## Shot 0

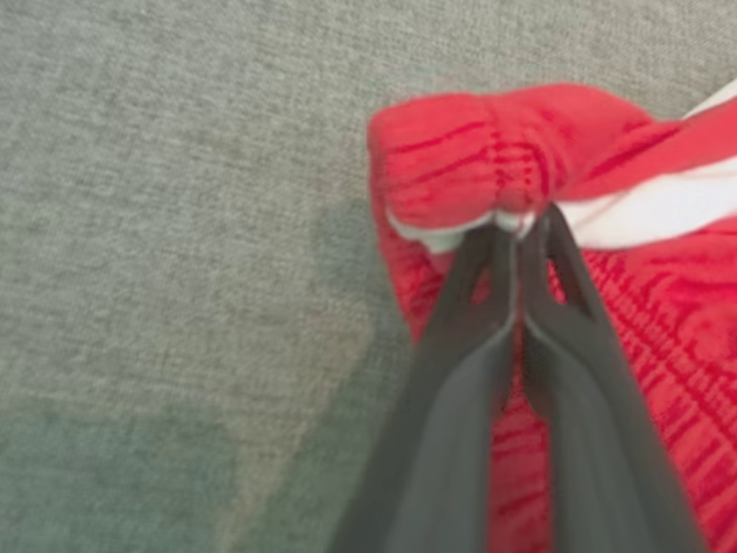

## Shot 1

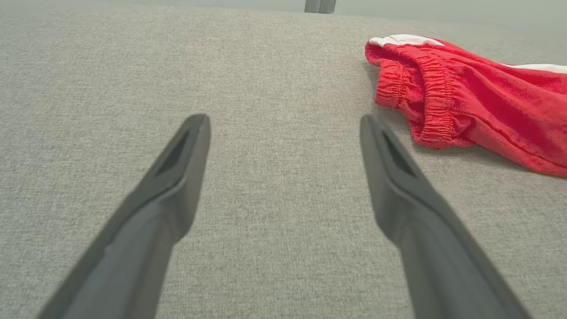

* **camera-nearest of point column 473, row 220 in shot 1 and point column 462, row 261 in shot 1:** point column 462, row 261 in shot 1
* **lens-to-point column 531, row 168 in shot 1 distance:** 0.271 metres
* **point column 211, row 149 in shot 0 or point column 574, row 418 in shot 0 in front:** point column 574, row 418 in shot 0
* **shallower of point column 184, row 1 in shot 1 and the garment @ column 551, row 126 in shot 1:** the garment @ column 551, row 126 in shot 1
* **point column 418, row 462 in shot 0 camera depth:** 0.066 metres
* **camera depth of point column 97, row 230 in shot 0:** 0.115 metres
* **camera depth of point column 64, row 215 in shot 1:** 0.214 metres
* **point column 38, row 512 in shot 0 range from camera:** 0.107 metres
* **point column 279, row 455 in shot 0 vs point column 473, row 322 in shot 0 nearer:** point column 473, row 322 in shot 0
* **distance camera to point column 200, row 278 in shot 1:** 0.202 metres
